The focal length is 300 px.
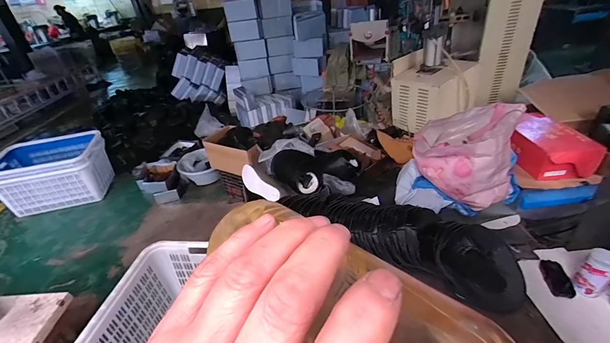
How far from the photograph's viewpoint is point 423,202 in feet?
3.520

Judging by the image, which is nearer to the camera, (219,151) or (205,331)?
(205,331)

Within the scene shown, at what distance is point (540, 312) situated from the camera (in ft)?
2.561

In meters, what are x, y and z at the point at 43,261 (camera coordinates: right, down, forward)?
(-1.885, 0.647, 2.181)

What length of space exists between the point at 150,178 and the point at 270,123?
162.9cm

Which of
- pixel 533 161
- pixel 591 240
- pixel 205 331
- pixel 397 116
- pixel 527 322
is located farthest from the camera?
pixel 397 116

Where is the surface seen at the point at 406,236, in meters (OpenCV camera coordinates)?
(0.289, 0.184, 0.863)

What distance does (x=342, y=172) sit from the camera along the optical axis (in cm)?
121.1

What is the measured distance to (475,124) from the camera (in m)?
1.054

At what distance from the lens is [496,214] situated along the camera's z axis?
115.0 cm

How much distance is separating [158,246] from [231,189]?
92.4 cm

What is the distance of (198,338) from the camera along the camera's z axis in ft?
0.350

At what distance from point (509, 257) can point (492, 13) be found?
1.506 metres

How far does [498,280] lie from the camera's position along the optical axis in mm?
833

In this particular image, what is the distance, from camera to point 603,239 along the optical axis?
3.084 feet

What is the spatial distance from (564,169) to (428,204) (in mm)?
494

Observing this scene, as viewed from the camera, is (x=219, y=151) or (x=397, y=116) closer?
(x=397, y=116)

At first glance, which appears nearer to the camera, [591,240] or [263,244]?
[263,244]

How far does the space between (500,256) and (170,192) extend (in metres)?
2.444

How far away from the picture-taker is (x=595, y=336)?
0.726 meters

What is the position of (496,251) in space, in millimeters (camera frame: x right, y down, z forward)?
(538, 223, 849)

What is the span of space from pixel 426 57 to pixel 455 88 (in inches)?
8.60

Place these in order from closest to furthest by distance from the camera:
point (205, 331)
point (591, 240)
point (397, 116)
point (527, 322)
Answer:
point (205, 331)
point (527, 322)
point (591, 240)
point (397, 116)
